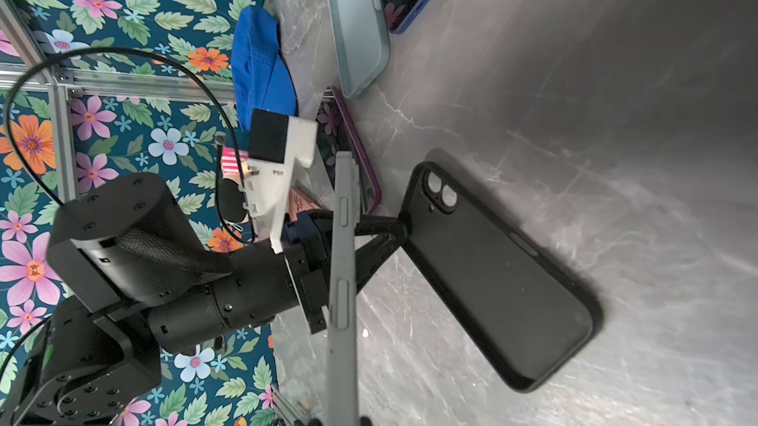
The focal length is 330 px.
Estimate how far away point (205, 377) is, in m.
0.833
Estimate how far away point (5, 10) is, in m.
0.536
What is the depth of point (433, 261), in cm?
26.6
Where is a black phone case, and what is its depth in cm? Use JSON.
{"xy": [528, 314], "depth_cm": 19.6}
